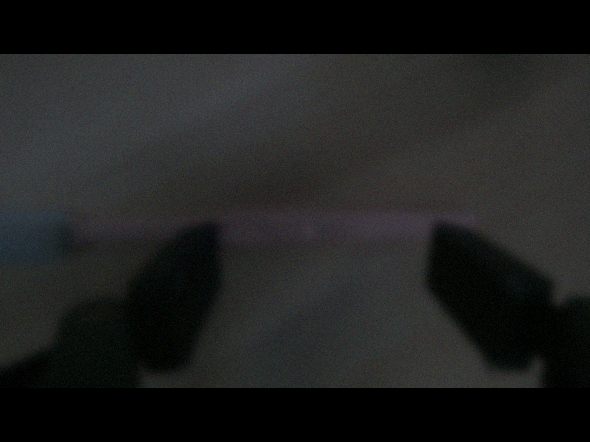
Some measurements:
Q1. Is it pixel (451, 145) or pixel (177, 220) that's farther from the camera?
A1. pixel (451, 145)

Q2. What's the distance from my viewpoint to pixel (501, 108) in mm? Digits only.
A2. 149

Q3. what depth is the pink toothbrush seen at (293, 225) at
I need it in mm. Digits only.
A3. 115

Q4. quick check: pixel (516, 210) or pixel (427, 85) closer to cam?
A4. pixel (427, 85)

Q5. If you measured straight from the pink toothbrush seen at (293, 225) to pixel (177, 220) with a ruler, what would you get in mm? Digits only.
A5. 41

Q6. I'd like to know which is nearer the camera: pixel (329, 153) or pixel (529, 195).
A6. pixel (329, 153)

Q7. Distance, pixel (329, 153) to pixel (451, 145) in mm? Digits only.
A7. 65

